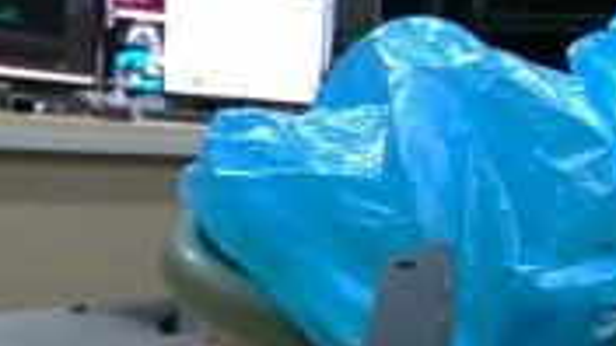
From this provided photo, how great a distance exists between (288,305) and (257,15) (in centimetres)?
221.6

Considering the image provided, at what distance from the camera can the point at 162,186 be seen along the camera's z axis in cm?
184.6

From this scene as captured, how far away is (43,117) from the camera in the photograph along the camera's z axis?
5.752ft

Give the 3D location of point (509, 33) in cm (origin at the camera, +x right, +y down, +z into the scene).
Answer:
(41.5, -28.9, 155.6)

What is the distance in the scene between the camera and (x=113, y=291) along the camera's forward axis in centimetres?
181.3

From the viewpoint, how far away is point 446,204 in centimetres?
12.7

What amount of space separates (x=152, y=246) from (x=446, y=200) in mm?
1771

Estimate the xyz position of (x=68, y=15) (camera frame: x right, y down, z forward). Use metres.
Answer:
(-0.595, -0.394, 2.165)

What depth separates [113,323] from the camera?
2645 mm

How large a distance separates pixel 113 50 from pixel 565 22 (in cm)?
127.8

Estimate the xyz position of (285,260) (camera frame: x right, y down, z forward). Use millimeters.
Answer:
(-4, 16, 142)

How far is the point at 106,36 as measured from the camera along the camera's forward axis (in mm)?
2237

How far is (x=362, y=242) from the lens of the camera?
5.42 inches

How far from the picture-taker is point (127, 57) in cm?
224.1

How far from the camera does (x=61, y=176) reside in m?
1.72
